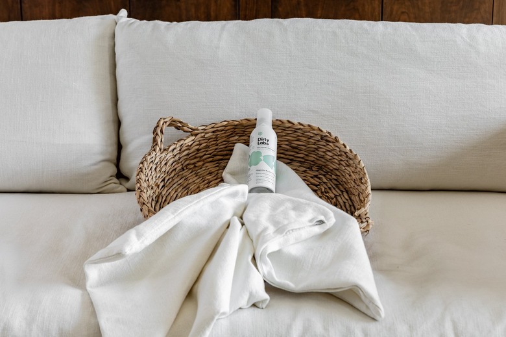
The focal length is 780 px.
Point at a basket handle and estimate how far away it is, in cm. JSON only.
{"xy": [172, 124], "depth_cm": 172.2}
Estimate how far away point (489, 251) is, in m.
1.535
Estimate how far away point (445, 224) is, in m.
1.645
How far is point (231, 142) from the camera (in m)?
1.801
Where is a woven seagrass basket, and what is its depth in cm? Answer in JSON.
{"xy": [217, 150], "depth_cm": 180.0}
